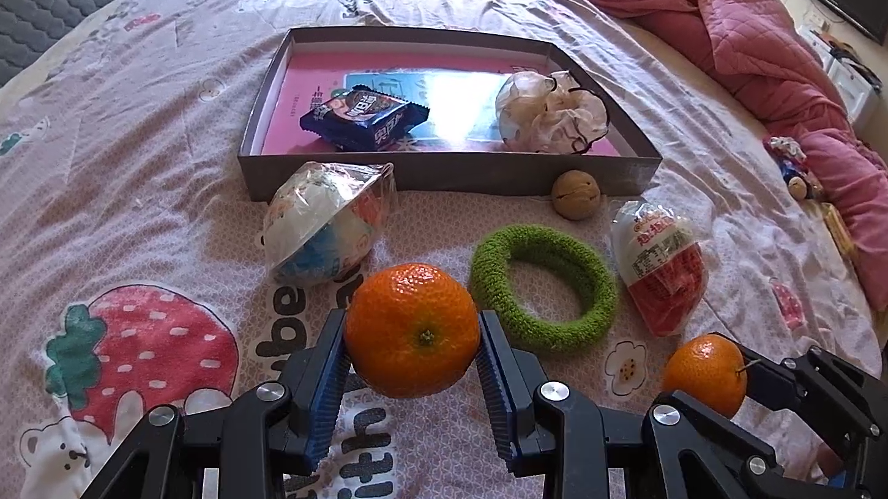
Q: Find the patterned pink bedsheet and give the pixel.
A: (117, 194)
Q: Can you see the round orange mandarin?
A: Yes
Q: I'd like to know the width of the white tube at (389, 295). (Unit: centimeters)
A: Not found
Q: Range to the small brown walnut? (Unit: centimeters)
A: 22.1cm
